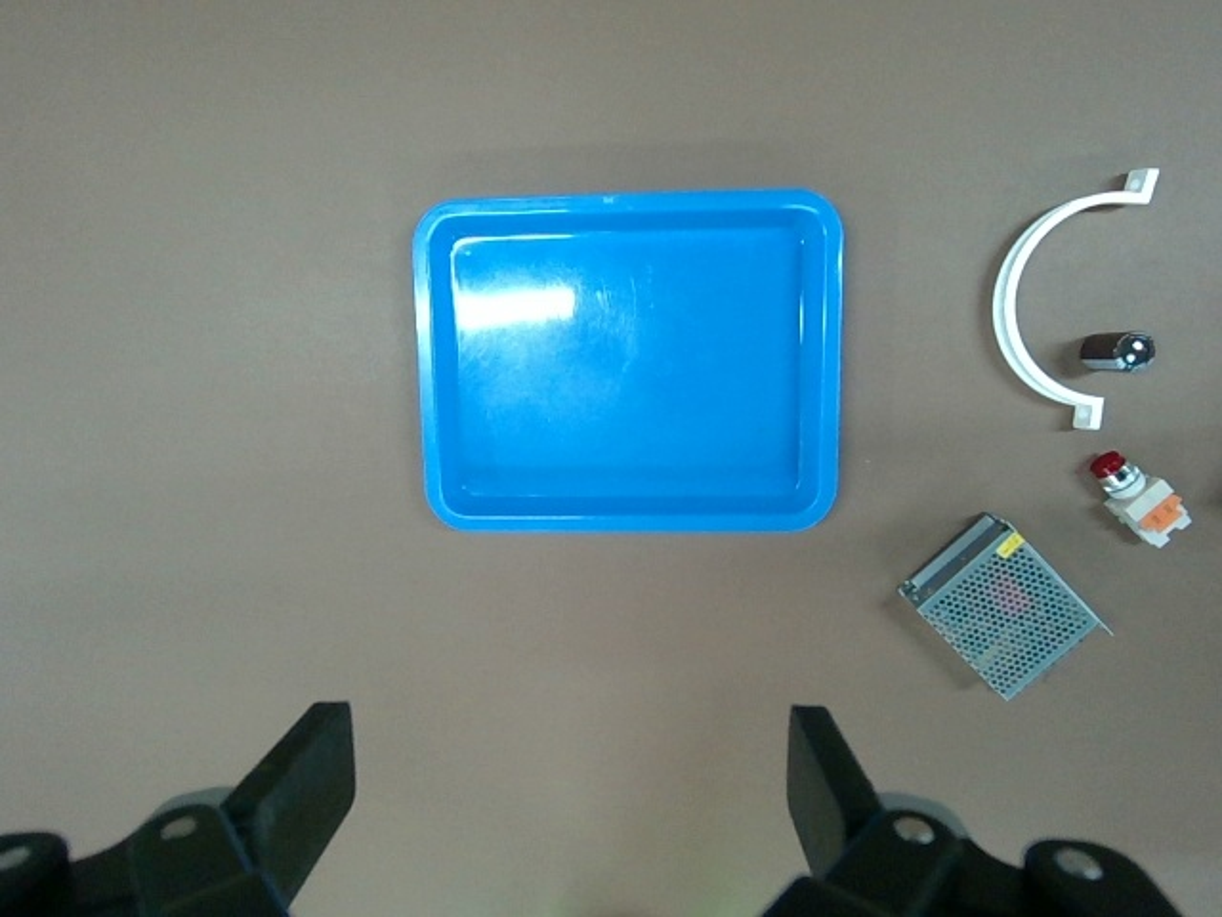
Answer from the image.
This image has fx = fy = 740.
- Determine whether the blue tray is narrower than 70cm.
- yes
